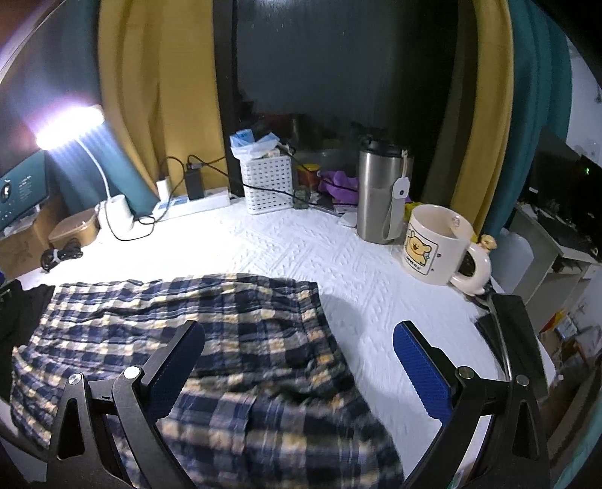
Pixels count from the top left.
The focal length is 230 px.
how far between the white-covered table at pixel x=301, y=245 and the mug at pixel x=437, y=241
~20.3 cm

Which one is more distant from the lens: the mug at pixel x=437, y=241 or the white-covered table at pixel x=301, y=245?
the white-covered table

Looking at this photo, what's the depth of the point at x=359, y=230?
~37.0 cm

